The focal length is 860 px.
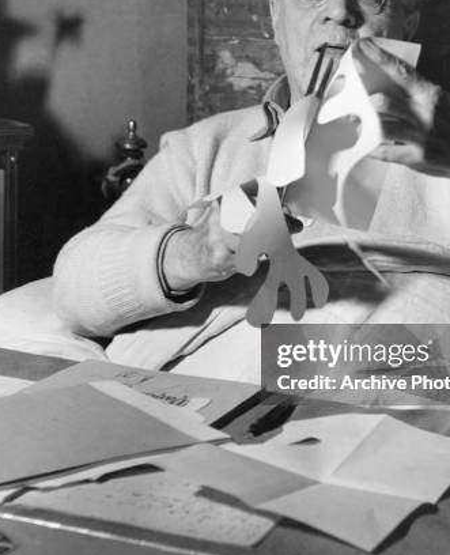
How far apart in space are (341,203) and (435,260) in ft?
0.79

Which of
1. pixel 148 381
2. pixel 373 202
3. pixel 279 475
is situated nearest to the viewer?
pixel 279 475

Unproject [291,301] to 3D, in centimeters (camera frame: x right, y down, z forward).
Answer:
(8, 3, 102)

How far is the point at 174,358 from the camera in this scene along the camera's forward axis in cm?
111

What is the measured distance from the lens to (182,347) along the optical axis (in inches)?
43.5

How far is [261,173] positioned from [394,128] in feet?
1.46

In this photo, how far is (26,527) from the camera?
59cm

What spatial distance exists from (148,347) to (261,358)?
6.3 inches

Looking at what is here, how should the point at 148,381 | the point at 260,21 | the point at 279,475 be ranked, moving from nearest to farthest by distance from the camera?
the point at 279,475 → the point at 148,381 → the point at 260,21

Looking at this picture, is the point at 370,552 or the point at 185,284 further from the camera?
the point at 185,284

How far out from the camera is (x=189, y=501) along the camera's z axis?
598 millimetres

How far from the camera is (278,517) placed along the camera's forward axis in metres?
0.57

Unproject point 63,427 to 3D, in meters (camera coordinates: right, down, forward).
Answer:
(-0.13, 0.12, 0.70)

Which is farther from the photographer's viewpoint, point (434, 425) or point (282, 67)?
point (282, 67)

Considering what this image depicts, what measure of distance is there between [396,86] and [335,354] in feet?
1.16

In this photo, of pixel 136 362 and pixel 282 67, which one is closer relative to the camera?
pixel 136 362

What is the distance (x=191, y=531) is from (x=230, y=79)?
111cm

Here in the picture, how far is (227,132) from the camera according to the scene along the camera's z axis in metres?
1.31

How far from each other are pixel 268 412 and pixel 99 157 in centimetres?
106

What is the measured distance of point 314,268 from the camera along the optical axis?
40.9 inches

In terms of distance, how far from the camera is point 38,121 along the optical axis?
1748 millimetres

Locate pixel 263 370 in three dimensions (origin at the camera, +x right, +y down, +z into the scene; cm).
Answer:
(5, 11, 104)

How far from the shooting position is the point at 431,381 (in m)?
1.00
